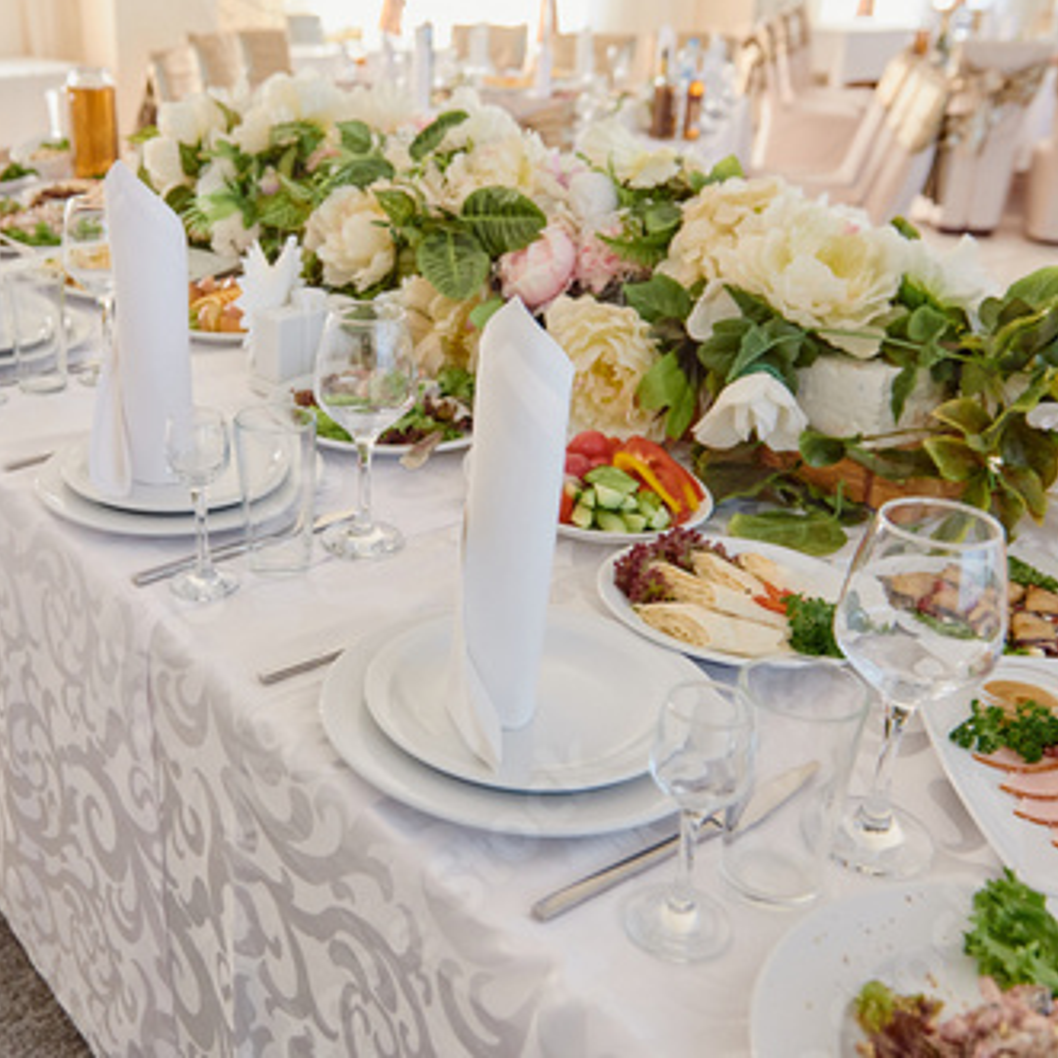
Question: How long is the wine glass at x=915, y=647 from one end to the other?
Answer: I make the wine glass at x=915, y=647 about 0.209 metres.

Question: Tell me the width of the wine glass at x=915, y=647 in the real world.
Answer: The wine glass at x=915, y=647: about 0.088 metres.

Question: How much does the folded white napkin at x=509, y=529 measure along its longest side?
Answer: 0.270 metres end to end.

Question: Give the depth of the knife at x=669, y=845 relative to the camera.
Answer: Roughly 1.011 metres.

